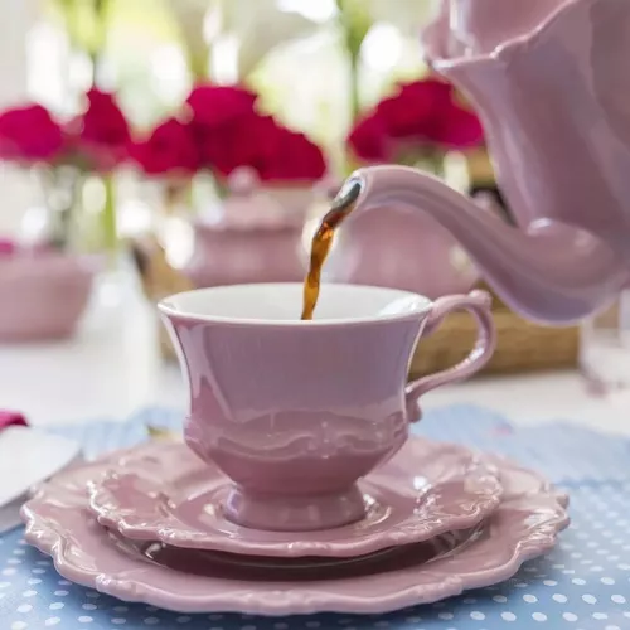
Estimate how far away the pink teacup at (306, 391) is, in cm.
60.5
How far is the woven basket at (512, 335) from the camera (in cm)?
98.6
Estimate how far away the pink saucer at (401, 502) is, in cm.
56.8
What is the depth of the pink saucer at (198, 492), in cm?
63.3
